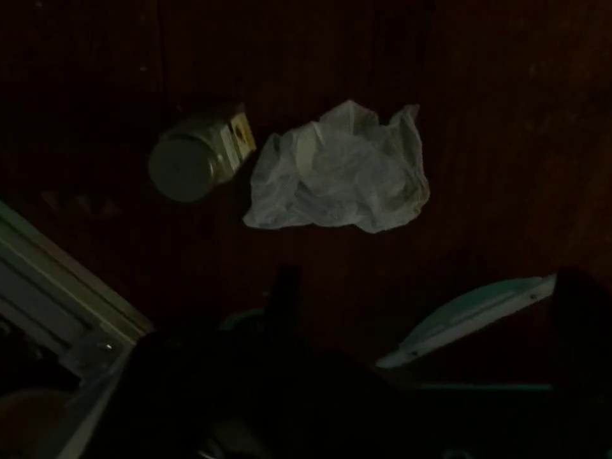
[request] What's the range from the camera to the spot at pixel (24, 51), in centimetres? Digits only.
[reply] 38.0
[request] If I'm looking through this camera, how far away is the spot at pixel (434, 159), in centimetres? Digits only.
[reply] 37.5
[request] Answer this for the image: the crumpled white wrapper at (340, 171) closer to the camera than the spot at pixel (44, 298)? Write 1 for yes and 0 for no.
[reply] 1
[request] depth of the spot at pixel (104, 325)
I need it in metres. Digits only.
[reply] 0.487
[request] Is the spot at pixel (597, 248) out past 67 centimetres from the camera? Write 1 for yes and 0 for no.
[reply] 0
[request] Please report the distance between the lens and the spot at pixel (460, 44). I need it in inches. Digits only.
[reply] 13.0
